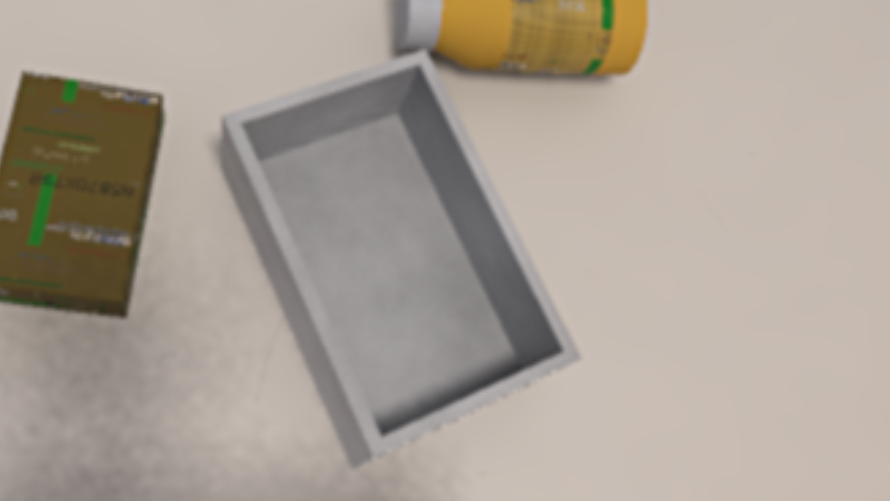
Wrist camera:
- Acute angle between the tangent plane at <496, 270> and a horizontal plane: 90 degrees
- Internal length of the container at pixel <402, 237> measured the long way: 119 millimeters
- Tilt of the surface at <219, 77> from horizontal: 0 degrees
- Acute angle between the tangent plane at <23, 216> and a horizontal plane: 0 degrees
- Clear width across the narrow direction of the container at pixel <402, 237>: 71 millimeters
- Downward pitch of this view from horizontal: 68 degrees
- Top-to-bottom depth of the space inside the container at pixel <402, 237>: 43 millimeters
